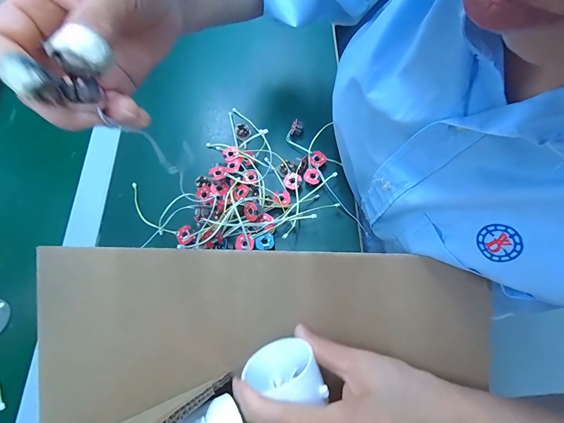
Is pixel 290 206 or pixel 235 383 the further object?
pixel 290 206

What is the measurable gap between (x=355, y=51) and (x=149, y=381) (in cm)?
30.6

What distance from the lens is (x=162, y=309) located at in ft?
0.780

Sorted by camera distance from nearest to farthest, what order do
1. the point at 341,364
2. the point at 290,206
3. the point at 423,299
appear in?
the point at 341,364 → the point at 423,299 → the point at 290,206

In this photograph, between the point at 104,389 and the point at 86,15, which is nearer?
the point at 86,15

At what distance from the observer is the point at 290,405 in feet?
0.553

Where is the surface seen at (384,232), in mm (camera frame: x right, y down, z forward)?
(95, 20, 273)

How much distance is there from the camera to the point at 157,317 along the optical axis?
23.6cm

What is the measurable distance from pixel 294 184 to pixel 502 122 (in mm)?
216

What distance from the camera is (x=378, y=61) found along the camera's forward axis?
19.9 cm

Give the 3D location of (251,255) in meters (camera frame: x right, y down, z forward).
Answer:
(-0.024, 0.035, 0.236)

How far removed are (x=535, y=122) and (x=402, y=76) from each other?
0.287 feet

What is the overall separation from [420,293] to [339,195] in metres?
0.151

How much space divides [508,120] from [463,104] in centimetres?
3.2

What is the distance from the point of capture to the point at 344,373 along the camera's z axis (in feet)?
0.638

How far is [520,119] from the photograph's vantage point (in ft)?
0.440

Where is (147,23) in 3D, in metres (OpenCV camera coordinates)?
(-0.079, -0.111, 0.174)

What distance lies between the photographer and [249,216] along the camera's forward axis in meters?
0.312

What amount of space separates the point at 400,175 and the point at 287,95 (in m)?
0.268

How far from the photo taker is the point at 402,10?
18.2 cm

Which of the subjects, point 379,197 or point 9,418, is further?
point 9,418

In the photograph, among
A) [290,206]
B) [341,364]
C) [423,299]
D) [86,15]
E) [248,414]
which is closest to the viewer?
[86,15]

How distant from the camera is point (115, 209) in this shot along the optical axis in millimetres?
353
